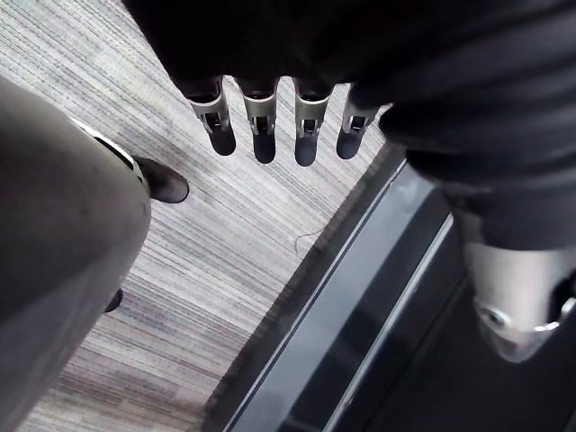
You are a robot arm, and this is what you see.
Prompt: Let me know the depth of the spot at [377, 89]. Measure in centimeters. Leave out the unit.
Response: 6.8

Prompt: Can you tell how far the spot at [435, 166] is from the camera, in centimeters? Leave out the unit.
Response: 7.3

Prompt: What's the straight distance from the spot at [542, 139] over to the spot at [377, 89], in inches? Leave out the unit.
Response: 1.4

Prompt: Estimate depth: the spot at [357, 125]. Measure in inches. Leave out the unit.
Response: 5.4

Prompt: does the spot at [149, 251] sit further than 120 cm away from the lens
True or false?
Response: false

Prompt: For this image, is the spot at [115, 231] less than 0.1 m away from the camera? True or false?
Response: false

